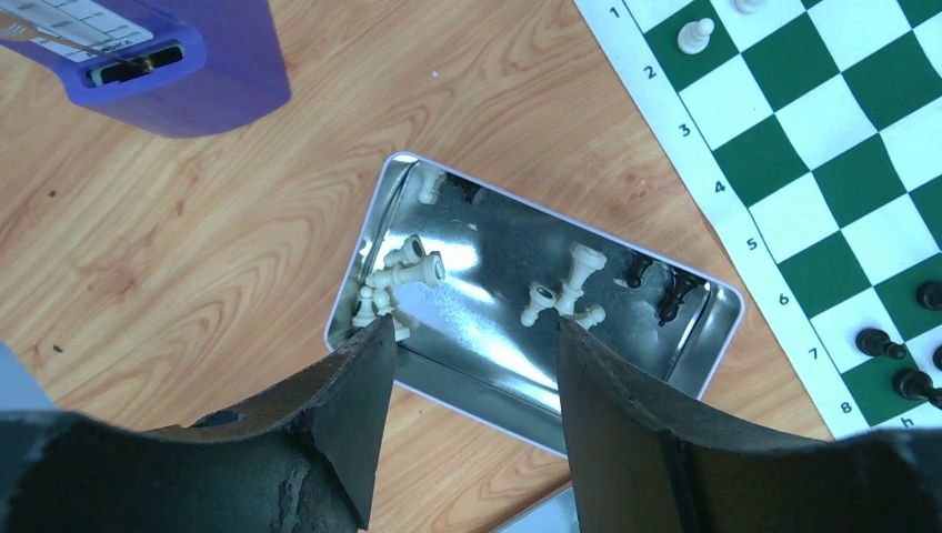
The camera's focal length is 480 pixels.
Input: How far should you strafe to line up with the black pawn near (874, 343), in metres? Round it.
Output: 0.22 metres to the right.
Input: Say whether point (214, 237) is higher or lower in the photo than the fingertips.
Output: Higher.
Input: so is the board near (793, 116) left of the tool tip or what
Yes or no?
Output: No.
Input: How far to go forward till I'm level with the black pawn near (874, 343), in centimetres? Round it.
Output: Approximately 5 centimetres.
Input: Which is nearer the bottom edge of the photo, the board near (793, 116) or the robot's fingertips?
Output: The robot's fingertips.
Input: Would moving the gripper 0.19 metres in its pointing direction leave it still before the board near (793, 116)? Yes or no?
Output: No.
